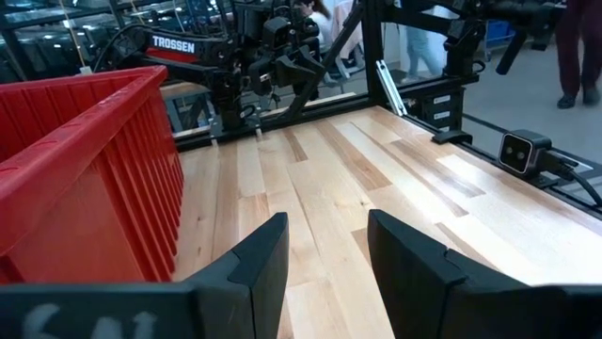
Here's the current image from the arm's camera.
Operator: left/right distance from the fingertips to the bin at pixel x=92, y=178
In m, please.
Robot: 0.144 meters left
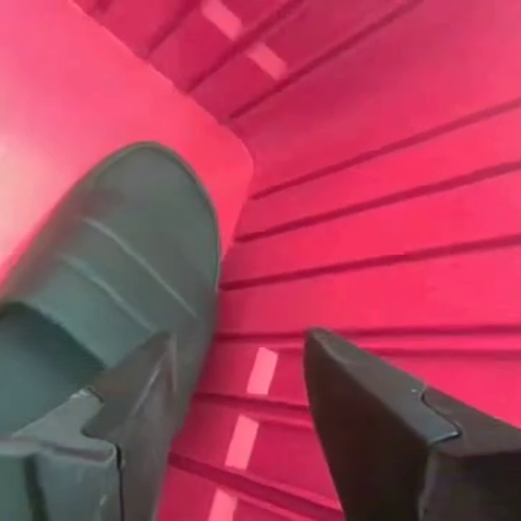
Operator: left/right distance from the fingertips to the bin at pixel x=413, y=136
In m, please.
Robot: 0.084 meters right
